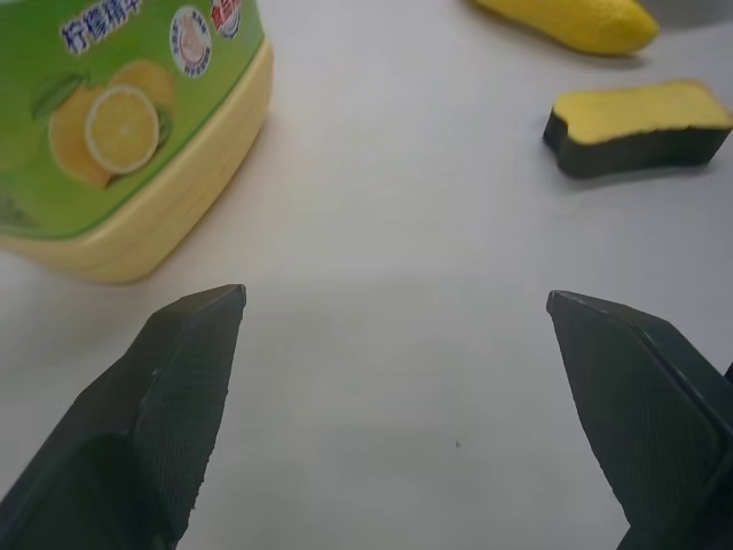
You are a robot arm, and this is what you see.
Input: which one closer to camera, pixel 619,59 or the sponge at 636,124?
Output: The sponge at 636,124
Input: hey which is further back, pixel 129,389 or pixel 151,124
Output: Pixel 151,124
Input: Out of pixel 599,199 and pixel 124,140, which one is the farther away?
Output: Pixel 599,199
